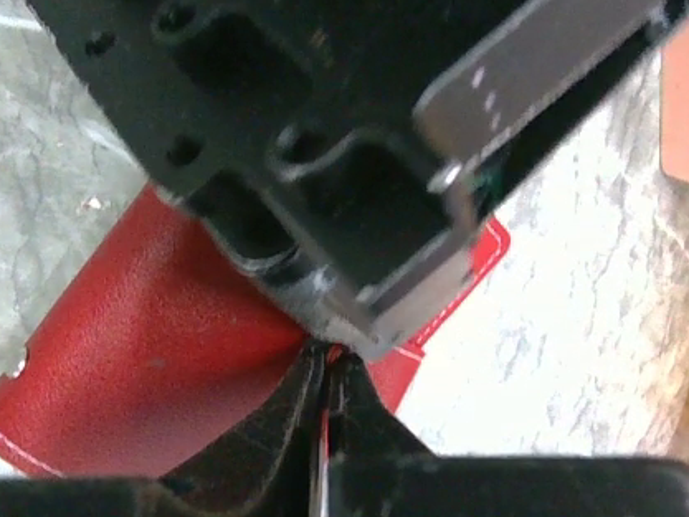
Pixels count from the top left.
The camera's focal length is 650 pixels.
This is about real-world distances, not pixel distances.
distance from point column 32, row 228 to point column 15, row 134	0.7 inches.
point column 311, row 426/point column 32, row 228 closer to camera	Point column 311, row 426.
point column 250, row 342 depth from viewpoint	5.5 inches.
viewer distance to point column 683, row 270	8.5 inches.
